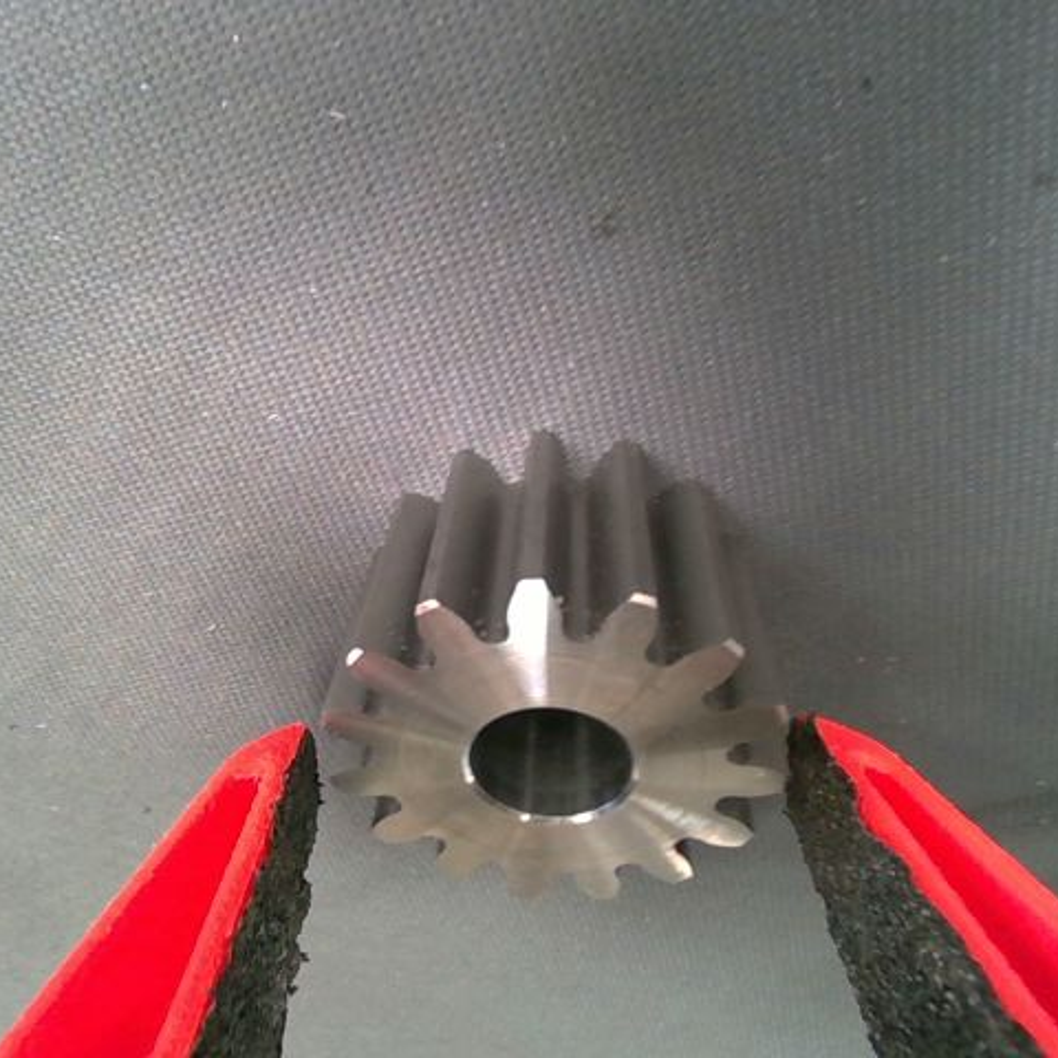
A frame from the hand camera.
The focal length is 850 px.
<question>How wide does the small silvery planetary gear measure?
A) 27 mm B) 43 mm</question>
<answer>B</answer>
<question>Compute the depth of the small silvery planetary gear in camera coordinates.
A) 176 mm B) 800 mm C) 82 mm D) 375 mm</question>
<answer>C</answer>
